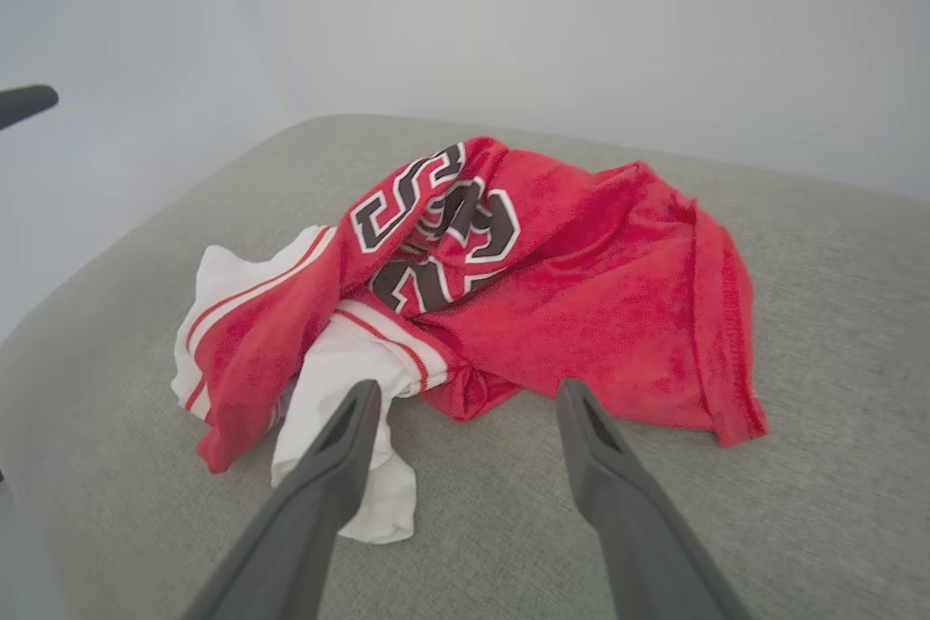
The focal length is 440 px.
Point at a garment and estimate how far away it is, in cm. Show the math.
Position in the image: (550, 271)
Opposite edges: (190, 312), (749, 283)
Size in pixels = sqrt((749 - 190)^2 + (312 - 283)^2) = 560 px
Real size: about 26.1 cm
Depth = focal length * real size / size in pixels = 440 * 26.1 / 560 = 20.5 cm
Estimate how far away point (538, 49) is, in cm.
48.5
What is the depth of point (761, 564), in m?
0.151
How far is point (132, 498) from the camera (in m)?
0.244
